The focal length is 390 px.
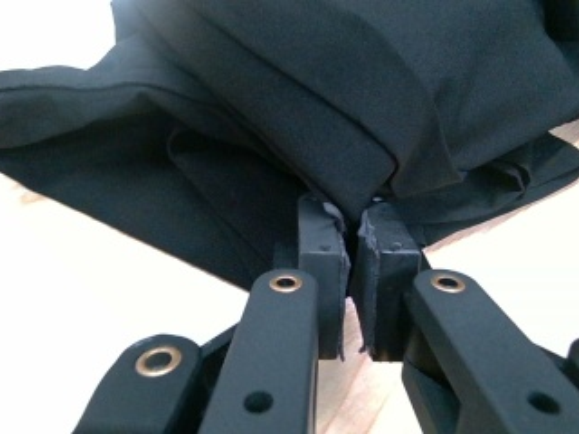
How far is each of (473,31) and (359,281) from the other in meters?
0.08

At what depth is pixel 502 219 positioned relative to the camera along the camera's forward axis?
13.6cm

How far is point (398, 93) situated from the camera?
88 mm

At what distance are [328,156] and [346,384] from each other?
0.204ft

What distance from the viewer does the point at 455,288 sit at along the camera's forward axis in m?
0.07

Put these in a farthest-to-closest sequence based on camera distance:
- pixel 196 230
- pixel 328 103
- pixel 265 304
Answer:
1. pixel 196 230
2. pixel 328 103
3. pixel 265 304

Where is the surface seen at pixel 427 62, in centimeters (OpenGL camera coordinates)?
(3.4, 3.8, -9.4)

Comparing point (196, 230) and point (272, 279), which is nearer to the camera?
point (272, 279)

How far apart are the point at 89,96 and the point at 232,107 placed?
38mm

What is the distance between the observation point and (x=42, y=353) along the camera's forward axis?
0.344 ft

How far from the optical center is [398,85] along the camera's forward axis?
87 millimetres

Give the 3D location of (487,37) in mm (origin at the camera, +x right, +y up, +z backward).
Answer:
(59, 54, -115)

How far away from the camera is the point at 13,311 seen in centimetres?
10.9

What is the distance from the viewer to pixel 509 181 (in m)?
0.13

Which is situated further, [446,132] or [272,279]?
[446,132]

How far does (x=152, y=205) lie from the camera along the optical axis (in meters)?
0.11

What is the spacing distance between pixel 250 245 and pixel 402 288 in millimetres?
46
